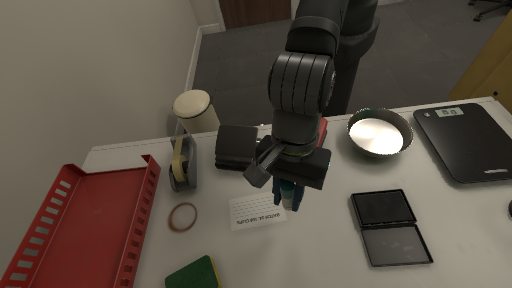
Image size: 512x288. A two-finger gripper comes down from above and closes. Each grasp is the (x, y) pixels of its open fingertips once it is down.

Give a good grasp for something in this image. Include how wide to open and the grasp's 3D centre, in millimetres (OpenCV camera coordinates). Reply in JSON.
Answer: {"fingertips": [[169, 160], [199, 157]], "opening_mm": 83, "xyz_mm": [-188, 39, 587]}

